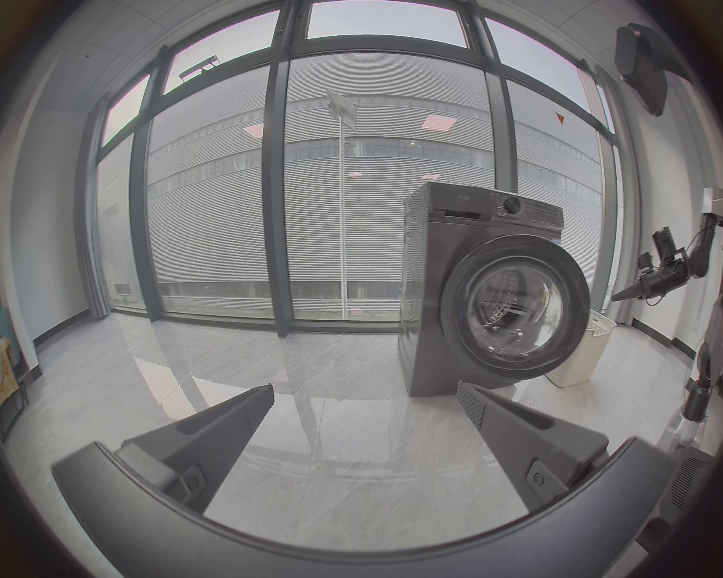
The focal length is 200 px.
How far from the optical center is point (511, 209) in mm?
504

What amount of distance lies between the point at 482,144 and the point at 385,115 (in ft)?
2.195

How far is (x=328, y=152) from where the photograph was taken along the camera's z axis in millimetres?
1043

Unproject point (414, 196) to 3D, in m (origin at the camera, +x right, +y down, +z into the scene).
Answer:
(0.197, -0.335, 0.659)

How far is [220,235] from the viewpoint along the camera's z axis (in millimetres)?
1193

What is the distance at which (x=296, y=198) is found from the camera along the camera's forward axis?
3.725 ft

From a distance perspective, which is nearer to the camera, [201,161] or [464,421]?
[464,421]

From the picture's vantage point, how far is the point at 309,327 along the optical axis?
1.308 meters

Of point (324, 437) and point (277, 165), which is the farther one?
point (277, 165)

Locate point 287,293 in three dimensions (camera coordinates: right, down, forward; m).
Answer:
(-0.492, 0.030, 1.269)

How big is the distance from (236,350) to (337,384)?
27.75 inches

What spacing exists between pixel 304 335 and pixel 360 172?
3.626ft

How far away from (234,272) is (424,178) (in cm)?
144.1

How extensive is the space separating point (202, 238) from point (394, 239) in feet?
4.577

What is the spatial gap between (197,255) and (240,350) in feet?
2.780

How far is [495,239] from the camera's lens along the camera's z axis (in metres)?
0.547

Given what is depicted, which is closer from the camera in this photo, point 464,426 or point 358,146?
point 464,426

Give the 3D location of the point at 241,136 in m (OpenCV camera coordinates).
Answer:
(-0.805, -1.029, 0.978)

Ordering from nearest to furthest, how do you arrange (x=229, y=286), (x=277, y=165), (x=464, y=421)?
(x=464, y=421) → (x=277, y=165) → (x=229, y=286)

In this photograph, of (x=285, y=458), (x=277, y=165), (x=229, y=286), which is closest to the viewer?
(x=285, y=458)

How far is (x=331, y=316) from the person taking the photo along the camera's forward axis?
4.495 feet

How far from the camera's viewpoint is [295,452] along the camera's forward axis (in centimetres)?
52.4

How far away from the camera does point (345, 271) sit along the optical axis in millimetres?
1270
